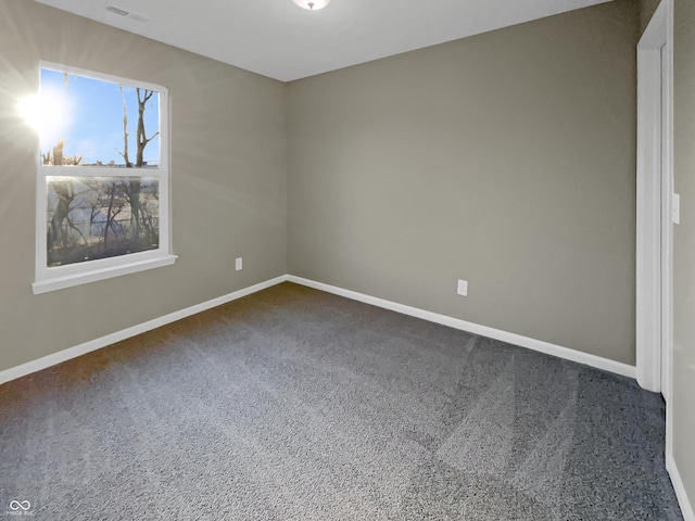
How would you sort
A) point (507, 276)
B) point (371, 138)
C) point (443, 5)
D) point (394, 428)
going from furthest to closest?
point (371, 138) → point (507, 276) → point (443, 5) → point (394, 428)

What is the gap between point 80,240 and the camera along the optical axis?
2.77m

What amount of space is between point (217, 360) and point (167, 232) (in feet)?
4.44

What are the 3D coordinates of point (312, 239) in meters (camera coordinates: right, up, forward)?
(-0.41, 0.25, 4.27)

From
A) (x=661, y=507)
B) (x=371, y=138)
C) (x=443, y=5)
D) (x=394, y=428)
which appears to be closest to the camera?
(x=661, y=507)

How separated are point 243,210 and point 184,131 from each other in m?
0.97

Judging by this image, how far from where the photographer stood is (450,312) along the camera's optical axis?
128 inches

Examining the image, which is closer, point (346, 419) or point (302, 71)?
point (346, 419)

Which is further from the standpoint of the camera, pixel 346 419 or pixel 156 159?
pixel 156 159

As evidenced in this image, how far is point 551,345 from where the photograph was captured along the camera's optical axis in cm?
274

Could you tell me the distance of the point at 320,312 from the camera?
11.8 feet

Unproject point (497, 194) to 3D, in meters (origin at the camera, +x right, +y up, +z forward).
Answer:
(1.18, 0.52, 2.88)

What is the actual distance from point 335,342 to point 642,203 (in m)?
2.26

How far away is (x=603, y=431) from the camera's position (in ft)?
6.23

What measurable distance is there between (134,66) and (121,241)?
4.53ft

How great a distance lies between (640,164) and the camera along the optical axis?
2.22 meters

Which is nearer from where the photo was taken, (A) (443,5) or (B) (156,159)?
(A) (443,5)

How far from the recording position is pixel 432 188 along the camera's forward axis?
323 cm

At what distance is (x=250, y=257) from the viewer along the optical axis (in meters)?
4.09

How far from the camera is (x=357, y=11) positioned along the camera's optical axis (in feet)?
8.07

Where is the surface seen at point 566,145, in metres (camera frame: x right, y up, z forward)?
(1.51, 0.79, 2.53)

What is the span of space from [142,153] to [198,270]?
1.14 meters

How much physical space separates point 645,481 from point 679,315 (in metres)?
0.73
